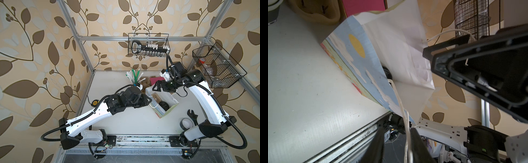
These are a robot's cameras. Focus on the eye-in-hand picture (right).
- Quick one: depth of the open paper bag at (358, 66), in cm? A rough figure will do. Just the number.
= 17
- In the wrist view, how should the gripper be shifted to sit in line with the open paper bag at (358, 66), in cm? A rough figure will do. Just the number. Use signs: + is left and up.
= [7, 3]
